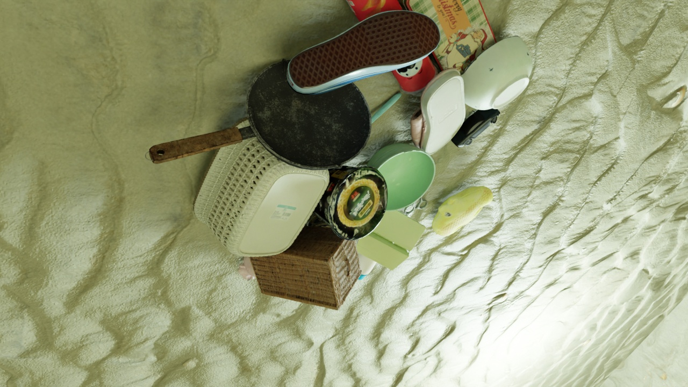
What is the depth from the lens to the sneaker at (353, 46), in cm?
76.5
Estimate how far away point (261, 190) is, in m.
0.792
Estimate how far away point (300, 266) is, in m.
0.909
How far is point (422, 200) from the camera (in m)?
1.112
